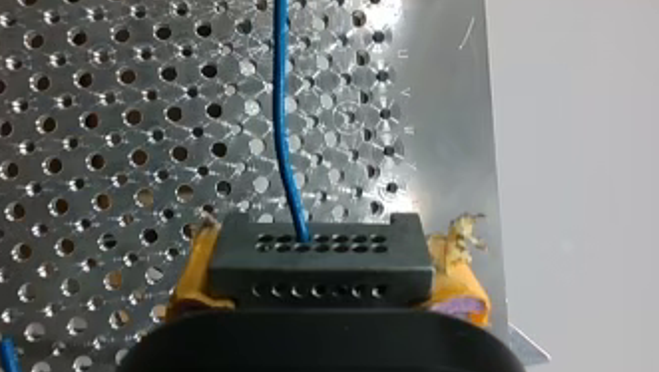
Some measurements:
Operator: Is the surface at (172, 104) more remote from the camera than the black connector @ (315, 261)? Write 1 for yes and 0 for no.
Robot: 1
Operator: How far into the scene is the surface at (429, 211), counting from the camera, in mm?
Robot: 329
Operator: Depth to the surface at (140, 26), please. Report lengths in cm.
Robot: 29.8
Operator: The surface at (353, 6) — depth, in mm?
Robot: 317
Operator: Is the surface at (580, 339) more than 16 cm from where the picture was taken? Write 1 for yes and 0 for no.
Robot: 1
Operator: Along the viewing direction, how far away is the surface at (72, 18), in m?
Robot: 0.292
